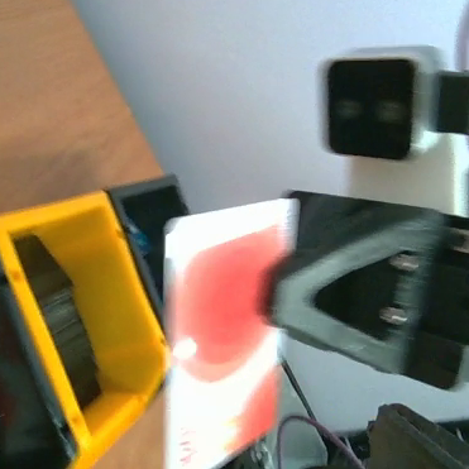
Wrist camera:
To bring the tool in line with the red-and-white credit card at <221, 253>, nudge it right.
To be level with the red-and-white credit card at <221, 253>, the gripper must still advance 6 cm.
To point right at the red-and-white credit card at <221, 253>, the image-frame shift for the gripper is up.
